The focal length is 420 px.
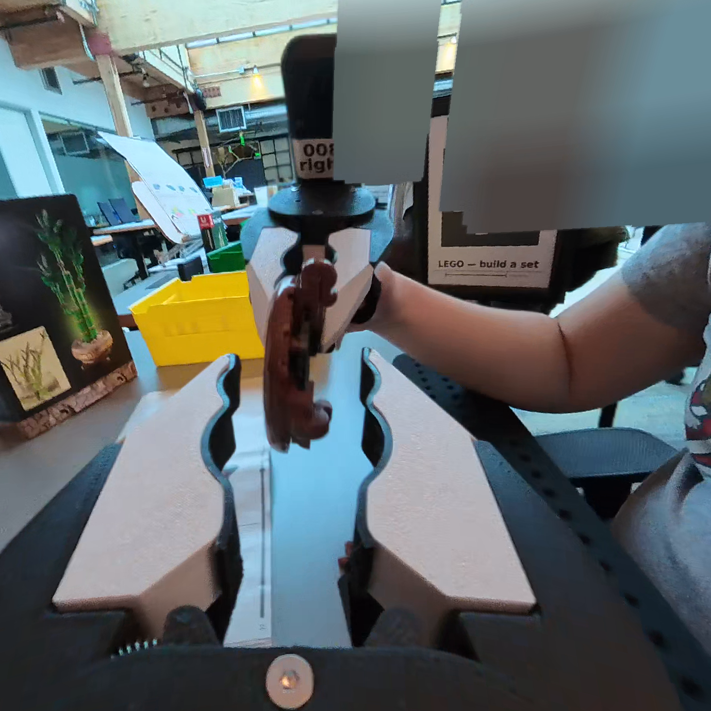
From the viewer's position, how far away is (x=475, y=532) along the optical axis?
0.073m

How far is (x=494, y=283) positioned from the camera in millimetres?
762

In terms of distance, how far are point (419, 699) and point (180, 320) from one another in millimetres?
629

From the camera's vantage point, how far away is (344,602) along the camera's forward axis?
0.818 feet

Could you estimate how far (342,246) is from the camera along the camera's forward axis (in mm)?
248

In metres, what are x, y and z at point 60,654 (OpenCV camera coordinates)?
(-0.040, 0.040, 0.048)

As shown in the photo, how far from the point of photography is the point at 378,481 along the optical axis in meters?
0.082

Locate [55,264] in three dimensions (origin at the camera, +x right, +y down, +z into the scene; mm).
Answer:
(-377, -114, 487)

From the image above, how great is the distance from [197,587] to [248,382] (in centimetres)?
51.2

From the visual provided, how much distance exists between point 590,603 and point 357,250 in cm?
20.9

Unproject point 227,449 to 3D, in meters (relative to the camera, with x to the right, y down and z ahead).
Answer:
(-0.034, 0.025, 0.103)

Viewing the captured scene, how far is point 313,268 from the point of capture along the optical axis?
0.162 m

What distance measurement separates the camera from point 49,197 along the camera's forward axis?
1.581 ft

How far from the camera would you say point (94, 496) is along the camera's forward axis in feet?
0.236

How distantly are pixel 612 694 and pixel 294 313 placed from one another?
0.455 feet

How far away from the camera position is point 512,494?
0.082m
